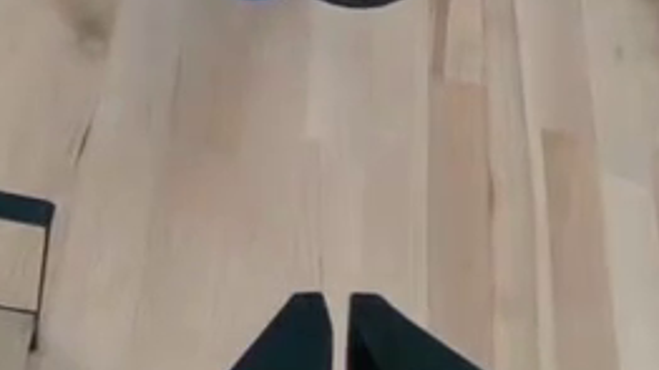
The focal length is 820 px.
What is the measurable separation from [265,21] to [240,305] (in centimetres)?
22.0

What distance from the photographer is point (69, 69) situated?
0.533 m

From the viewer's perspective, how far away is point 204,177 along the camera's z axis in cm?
53.2

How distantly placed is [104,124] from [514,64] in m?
0.329

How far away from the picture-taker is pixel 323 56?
607 millimetres

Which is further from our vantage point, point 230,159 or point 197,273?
point 230,159

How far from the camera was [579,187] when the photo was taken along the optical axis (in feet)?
2.078

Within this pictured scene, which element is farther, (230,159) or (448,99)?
(448,99)

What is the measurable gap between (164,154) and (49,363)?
15.4cm

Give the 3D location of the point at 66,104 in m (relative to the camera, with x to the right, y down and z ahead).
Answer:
(-0.173, -0.053, 0.521)

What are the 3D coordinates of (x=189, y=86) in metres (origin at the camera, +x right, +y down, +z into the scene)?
(-0.097, -0.068, 0.557)

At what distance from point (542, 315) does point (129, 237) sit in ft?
0.929

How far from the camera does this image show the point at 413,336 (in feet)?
0.301

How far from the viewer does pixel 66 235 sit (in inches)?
19.06

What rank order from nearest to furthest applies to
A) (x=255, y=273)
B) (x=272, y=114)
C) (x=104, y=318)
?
(x=104, y=318)
(x=255, y=273)
(x=272, y=114)

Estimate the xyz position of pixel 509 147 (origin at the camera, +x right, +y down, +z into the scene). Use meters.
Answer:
(0.132, -0.028, 0.628)

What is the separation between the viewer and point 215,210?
1.720ft

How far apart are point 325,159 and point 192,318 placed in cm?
15.0

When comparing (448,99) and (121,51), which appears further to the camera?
(448,99)

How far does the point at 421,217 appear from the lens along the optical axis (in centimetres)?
57.5

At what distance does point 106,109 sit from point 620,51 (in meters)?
0.433

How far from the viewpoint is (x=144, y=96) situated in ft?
1.780

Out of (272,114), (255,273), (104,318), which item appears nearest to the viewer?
(104,318)
